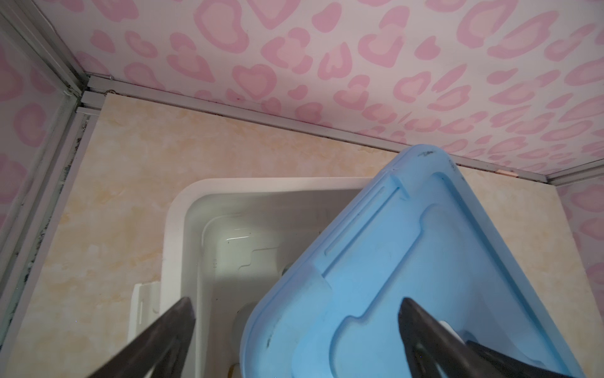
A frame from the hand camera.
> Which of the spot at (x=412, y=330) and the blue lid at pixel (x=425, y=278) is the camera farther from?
blue lid at pixel (x=425, y=278)
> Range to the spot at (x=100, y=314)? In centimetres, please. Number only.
26.3
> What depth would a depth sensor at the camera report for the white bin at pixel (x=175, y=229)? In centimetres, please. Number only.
15.9
